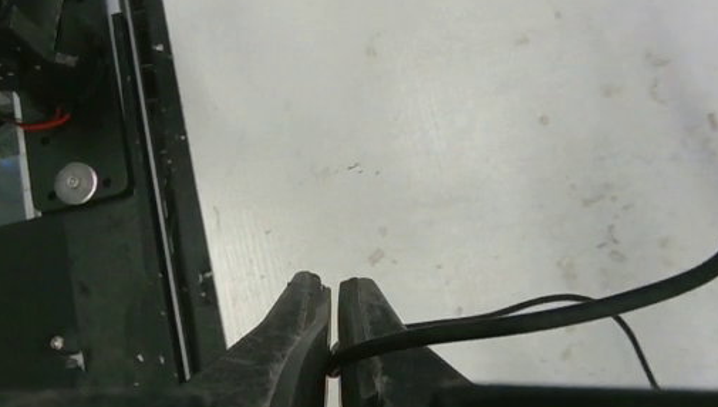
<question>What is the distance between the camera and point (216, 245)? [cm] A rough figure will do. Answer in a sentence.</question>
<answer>Point (216, 245) has a depth from the camera of 41 cm.</answer>
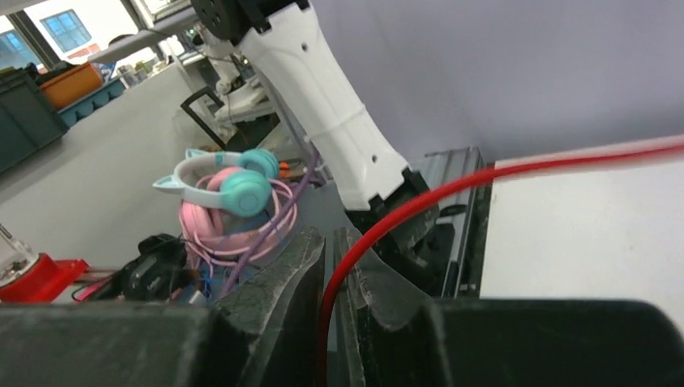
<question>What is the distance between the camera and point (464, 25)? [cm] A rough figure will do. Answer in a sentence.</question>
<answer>Point (464, 25) has a depth from the camera of 58 cm.</answer>
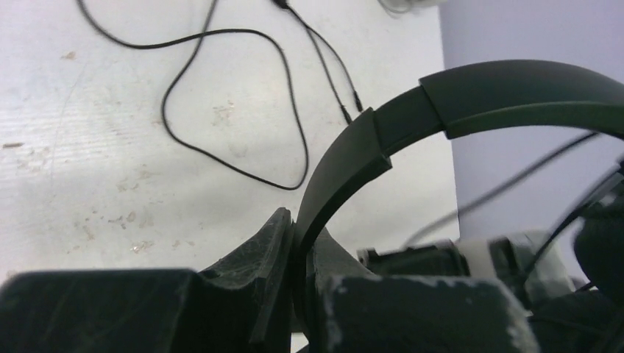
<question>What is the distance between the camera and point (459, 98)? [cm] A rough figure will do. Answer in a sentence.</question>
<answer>Point (459, 98) has a depth from the camera of 7 cm.</answer>
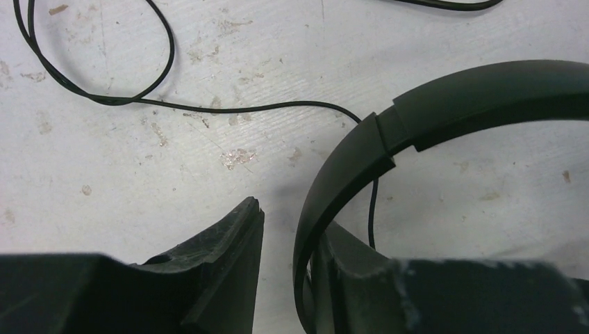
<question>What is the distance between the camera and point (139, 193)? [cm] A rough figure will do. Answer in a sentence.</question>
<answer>Point (139, 193) has a depth from the camera of 19 cm.</answer>
